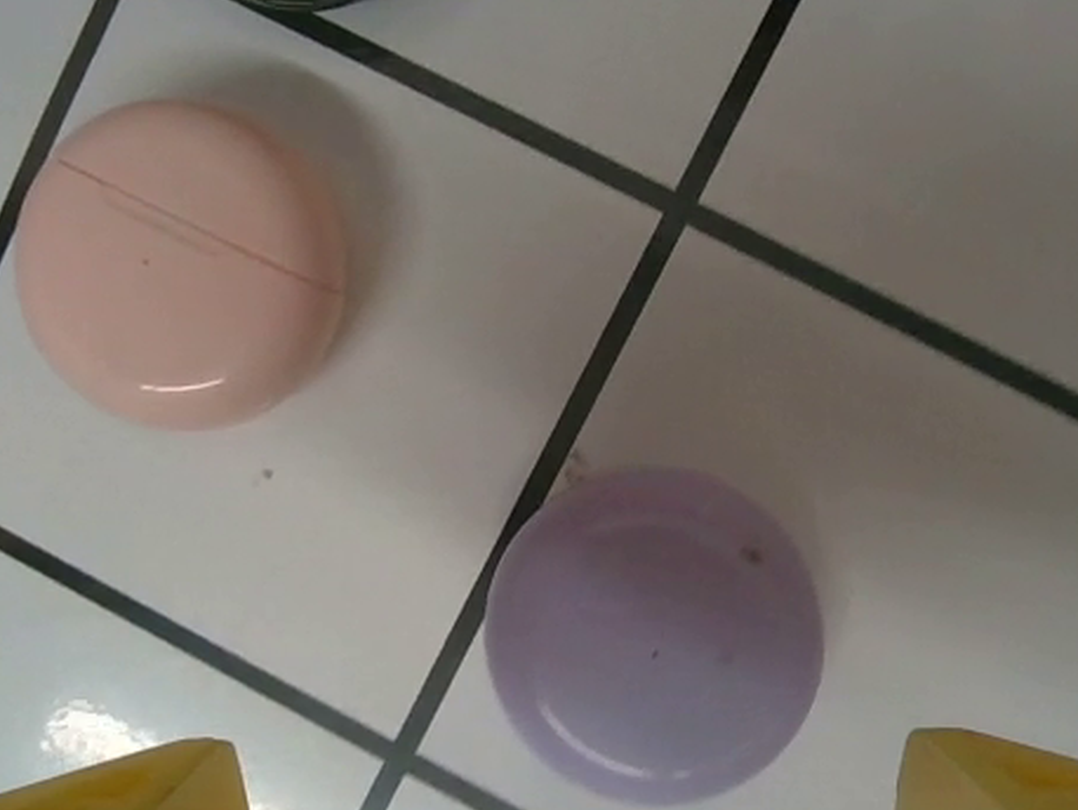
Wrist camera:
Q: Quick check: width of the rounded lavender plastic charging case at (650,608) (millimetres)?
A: 47
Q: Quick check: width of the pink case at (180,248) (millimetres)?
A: 48
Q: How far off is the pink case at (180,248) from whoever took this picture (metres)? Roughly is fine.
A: 0.13
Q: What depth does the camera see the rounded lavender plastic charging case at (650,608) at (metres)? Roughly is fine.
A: 0.13
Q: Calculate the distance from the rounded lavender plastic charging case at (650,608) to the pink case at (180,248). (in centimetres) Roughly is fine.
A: 8
